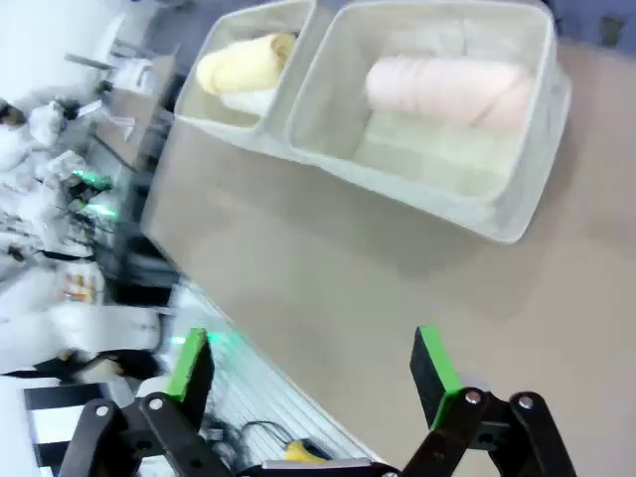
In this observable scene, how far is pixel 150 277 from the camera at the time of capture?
214.0 cm

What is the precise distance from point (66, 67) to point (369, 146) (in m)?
4.970

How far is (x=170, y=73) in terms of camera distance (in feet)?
5.708

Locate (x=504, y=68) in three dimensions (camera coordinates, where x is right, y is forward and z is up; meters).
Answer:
(0.194, 0.312, 0.186)

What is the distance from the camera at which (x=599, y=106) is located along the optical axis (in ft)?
0.973

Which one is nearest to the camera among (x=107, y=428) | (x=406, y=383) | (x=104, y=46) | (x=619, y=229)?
(x=107, y=428)

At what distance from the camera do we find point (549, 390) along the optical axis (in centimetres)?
30.2

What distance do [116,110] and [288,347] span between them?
2.555 metres

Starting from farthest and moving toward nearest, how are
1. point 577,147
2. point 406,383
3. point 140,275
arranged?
point 140,275
point 406,383
point 577,147

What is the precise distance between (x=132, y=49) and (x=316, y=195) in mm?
4895

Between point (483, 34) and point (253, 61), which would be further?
point (253, 61)

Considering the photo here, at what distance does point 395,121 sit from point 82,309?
73.3 cm

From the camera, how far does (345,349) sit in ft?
1.580

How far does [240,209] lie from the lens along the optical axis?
0.679 m

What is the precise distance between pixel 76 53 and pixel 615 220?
5351 millimetres

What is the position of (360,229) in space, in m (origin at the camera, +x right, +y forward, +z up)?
(0.056, 0.495, 0.022)

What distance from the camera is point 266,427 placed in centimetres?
75.9

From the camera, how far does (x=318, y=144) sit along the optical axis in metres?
0.461

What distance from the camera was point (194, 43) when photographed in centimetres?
272.1

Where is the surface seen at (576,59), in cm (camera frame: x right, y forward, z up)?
(31.1, 31.4, 22.5)

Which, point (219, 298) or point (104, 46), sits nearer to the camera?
point (219, 298)

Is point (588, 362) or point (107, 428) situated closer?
point (107, 428)

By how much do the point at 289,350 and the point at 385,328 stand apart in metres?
0.176
